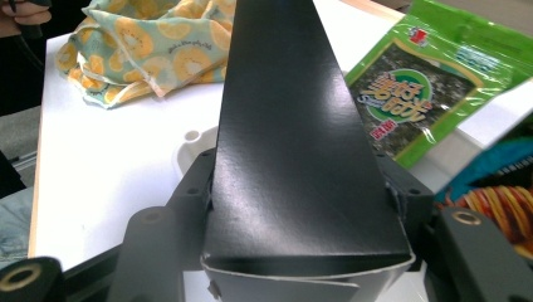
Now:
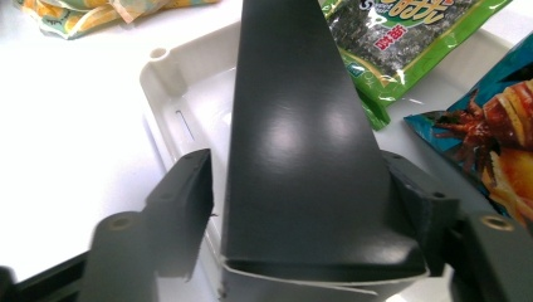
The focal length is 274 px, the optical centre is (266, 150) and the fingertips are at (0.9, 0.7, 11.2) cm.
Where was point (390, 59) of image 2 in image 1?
[384, 148]
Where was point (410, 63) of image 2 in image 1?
[400, 153]
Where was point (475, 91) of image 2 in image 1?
[450, 188]
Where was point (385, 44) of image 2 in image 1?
[379, 134]
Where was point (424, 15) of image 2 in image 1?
[410, 114]
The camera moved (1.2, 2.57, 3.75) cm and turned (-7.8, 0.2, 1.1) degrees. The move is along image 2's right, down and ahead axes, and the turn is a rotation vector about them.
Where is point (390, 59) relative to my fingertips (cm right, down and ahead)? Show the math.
Same point in image 1: (384, 148)
Lens distortion: small
Without the rotation = (384, 148) rotated by (7.8, -0.2, -1.1) degrees = (384, 108)
Parallax in y = 108 − 59 = 49 px
Pixels from centre = 108 − 150 = -42 px
Depth = (focal length × move down − pixels from centre × move ahead) / parallax = (274 × 2.57 − (-42) × 3.75) / 49 = (704.18 − (-157.5)) / 49 = 861.68 / 49 = 17.6 cm
Right of the camera = (x − centre x) × depth / focal length = (390 − 266) × 17.6 / 274 = 8.0 cm
Down from the camera = (y − centre y) × depth / focal length = (59 − 150) × 17.6 / 274 = -5.8 cm
From the fingertips = (right, down, depth) − fingertips = (8.0, -5.8, 17.6) − (0.9, 0.7, 11.2) = (7.1, -6.5, 6.4) cm
Between the fingers? no
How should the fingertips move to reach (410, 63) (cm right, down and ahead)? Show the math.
Same point in image 1: (400, 153)
Lens distortion: small
Without the rotation = (400, 153) rotated by (7.8, -0.2, -1.1) degrees = (400, 113)
Parallax in y = 113 − 63 = 50 px
Pixels from centre = 113 − 150 = -37 px
Depth = (focal length × move down − pixels from centre × move ahead) / parallax = (274 × 2.57 − (-37) × 3.75) / 50 = (704.18 − (-138.75)) / 50 = 842.93 / 50 = 16.9 cm
Right of the camera = (x − centre x) × depth / focal length = (410 − 266) × 16.9 / 274 = 8.9 cm
Down from the camera = (y − centre y) × depth / focal length = (63 − 150) × 16.9 / 274 = -5.4 cm
From the fingertips = (right, down, depth) − fingertips = (8.9, -5.4, 16.9) − (0.9, 0.7, 11.2) = (8.0, -6.1, 5.7) cm
Between the fingers? no
